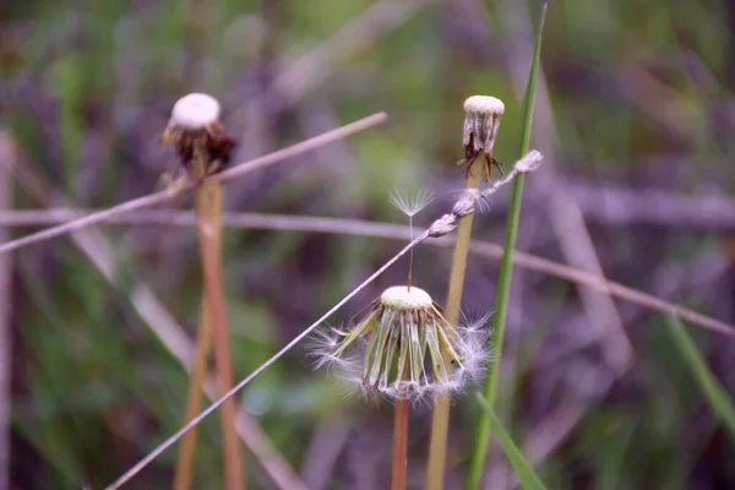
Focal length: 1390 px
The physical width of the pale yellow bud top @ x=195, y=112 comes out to 0.011 m.
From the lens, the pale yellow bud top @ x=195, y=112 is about 0.297 m away.
